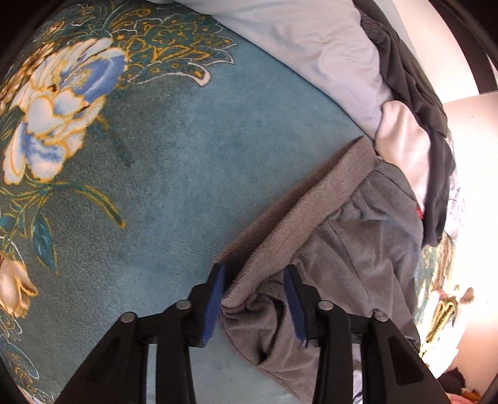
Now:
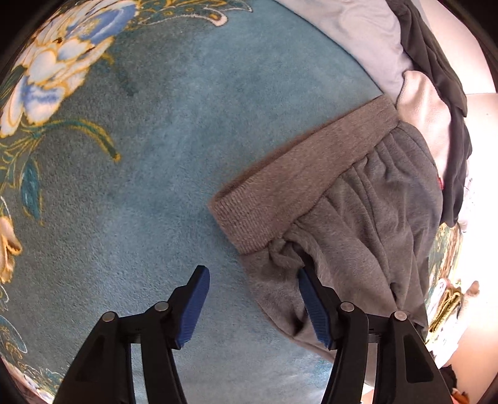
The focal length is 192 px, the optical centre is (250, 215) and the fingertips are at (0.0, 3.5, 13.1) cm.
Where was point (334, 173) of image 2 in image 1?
[309, 233]
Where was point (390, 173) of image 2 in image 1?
[365, 216]
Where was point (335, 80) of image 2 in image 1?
[313, 130]
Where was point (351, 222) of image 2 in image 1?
[324, 269]
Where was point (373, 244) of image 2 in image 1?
[350, 282]
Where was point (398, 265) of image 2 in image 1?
[378, 294]
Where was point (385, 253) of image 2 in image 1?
[363, 286]
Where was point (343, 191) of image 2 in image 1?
[316, 246]
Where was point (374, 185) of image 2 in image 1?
[349, 228]
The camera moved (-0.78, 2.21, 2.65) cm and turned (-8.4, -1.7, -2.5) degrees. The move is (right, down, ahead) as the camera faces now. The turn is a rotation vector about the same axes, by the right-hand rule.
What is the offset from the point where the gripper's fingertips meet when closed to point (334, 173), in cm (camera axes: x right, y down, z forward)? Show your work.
Same point in image 1: (309, 233)
Lens distortion: too large to triangulate
Depth by eye ≈ 14.6 cm
Right of the camera ≈ 7.1 cm
Down from the camera ≈ -3.5 cm
Offset = (right, down, depth) - fingertips = (7.1, -3.5, 14.6) - (0.0, 3.5, 13.1) = (7.1, -7.0, 1.5) cm
Is that point where the fingertips would close? no
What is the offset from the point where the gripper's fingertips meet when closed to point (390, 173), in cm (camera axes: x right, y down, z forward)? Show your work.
Same point in image 1: (365, 216)
Lens distortion: too large to triangulate
Depth by eye ≈ 16.1 cm
Right of the camera ≈ 15.1 cm
Down from the camera ≈ -4.4 cm
Offset = (right, down, depth) - fingertips = (15.1, -4.4, 16.1) - (0.0, 3.5, 13.1) = (15.1, -7.9, 3.0) cm
Is that point where the fingertips would close? no
